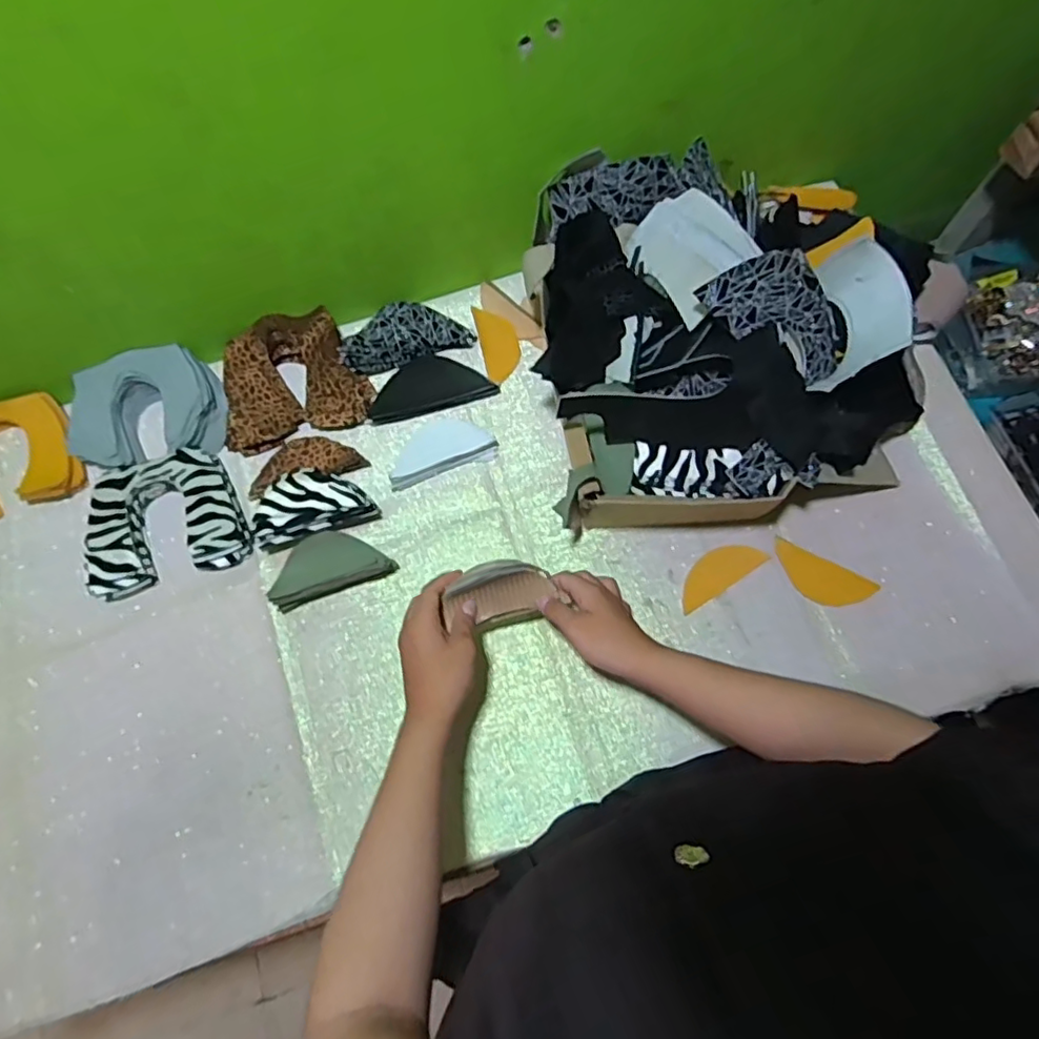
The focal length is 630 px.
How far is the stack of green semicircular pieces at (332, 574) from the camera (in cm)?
64.6
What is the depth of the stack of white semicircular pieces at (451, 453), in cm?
69.0
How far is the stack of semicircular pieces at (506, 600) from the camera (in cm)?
57.1
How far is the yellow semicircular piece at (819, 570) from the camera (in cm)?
64.6
